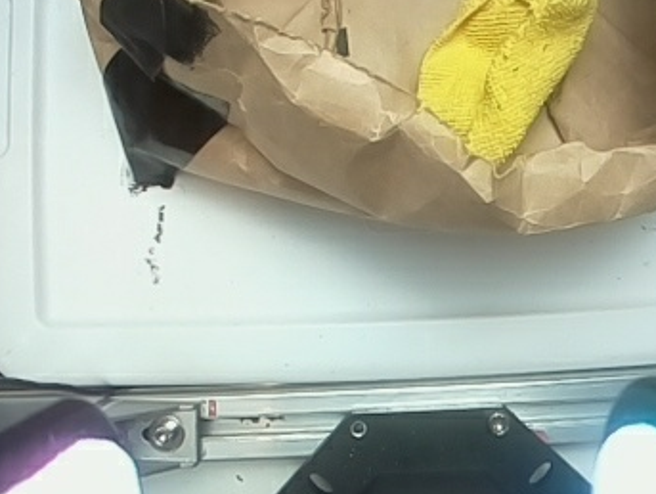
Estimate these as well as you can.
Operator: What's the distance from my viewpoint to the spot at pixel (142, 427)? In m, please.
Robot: 0.314 m or so.
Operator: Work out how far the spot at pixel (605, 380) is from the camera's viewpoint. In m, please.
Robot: Depth: 0.301 m.
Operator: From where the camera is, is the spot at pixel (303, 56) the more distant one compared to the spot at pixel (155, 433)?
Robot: No.
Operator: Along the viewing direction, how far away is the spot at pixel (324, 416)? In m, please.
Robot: About 0.310 m.
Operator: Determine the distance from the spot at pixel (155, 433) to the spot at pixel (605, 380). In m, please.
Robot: roughly 0.220 m
